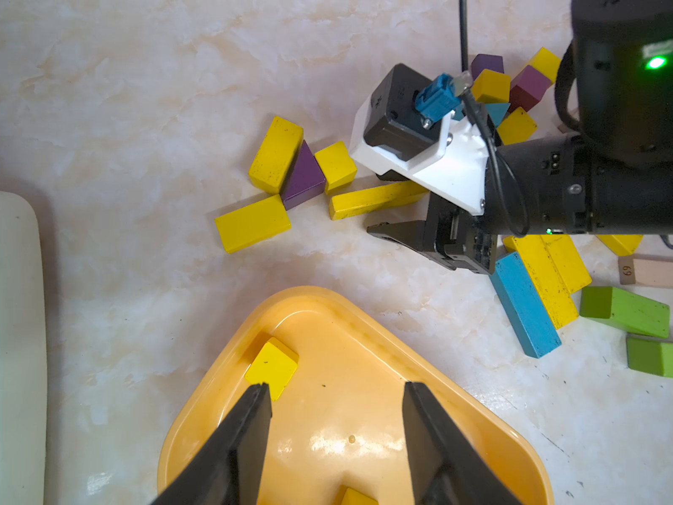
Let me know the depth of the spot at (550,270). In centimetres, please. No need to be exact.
I'd estimate 28 centimetres.
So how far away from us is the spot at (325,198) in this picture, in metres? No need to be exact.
The spot at (325,198) sits about 0.27 metres away.
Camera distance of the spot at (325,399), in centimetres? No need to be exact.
I'd estimate 25 centimetres.
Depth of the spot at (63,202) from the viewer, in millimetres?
Around 242 millimetres.
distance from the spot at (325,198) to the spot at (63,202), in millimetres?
roughly 229 millimetres
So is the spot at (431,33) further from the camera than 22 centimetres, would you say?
yes
